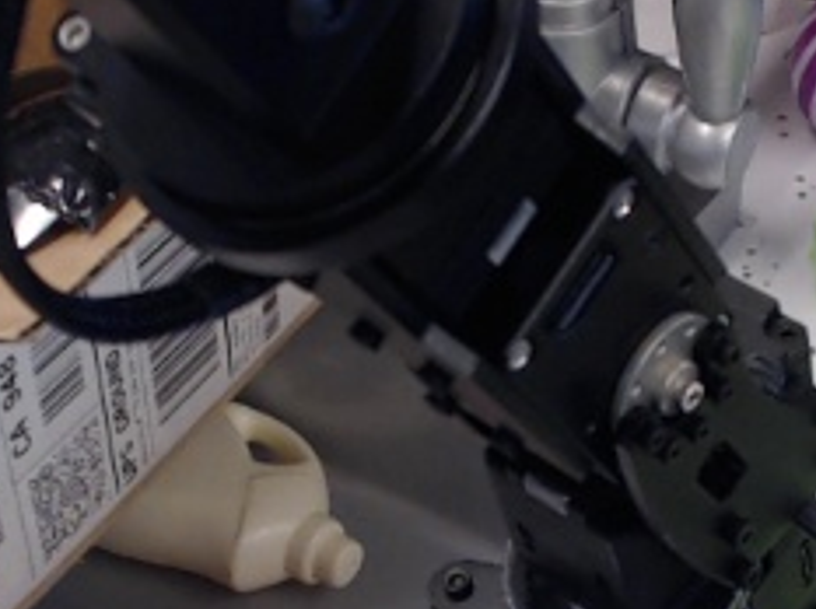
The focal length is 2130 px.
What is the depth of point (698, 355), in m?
0.282
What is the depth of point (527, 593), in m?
0.342
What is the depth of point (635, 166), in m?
0.249
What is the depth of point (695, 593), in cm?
33.4
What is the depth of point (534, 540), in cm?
32.9
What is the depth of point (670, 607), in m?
0.329
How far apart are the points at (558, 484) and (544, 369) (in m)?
0.057
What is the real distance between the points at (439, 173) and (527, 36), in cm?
1.7
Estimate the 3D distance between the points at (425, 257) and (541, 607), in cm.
11.4
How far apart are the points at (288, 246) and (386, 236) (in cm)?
1.0
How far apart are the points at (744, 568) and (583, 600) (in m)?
0.027
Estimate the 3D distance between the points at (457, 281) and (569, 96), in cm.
2.5
